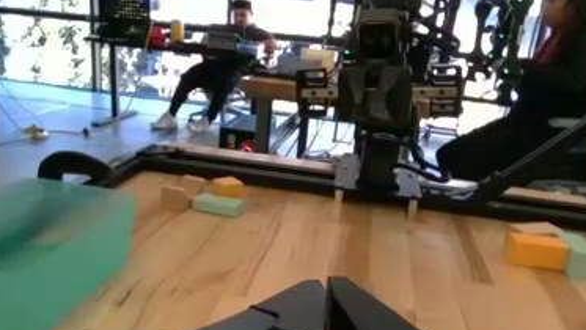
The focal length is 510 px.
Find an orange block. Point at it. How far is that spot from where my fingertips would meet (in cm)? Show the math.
Where the fingertips would meet: pixel (324, 301), depth ≈ 11.0 cm
Orange block: pixel (534, 252), depth ≈ 58.2 cm
Forward = object depth − fingertip depth = 58.2 − 11.0 = 47.2 cm
Right of the fingertips ≈ 28.6 cm
Down from the fingertips ≈ 2.6 cm
Distance = √(forward² + right² + down²) = √(47.2² + 28.6² + 2.6²) = 55.2 cm
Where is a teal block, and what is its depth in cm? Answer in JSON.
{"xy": [583, 255], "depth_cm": 56.6}
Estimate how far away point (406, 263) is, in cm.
56.8
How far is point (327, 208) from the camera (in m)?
0.71
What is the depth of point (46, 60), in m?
4.50
